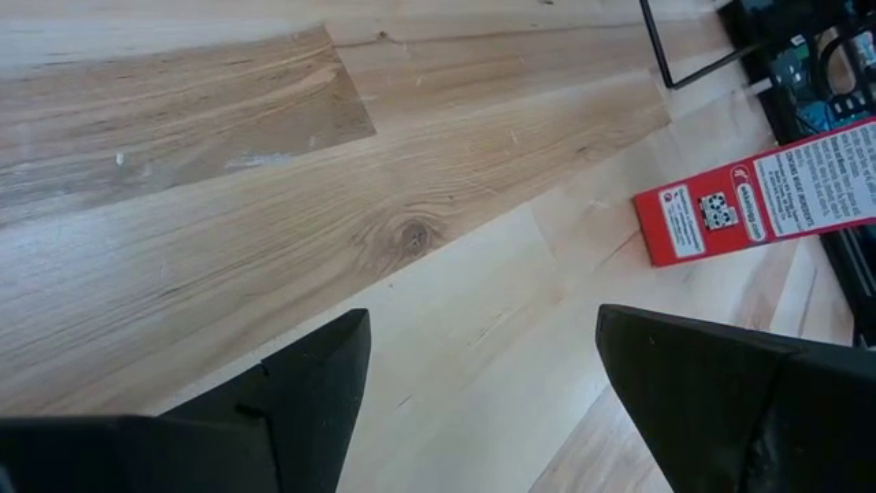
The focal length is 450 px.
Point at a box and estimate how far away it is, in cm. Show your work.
Location: (795, 192)
Endpoints: (753, 156), (777, 240)
Apparent span = sqrt((777 - 753)**2 + (240 - 156)**2) = 87 px
Actual span ~ 4.0 cm
Distance from the camera = focal length * actual span / apparent span = 450 * 4.0 / 87 = 20.7 cm
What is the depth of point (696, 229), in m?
0.23
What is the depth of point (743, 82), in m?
0.50
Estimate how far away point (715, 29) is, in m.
0.47
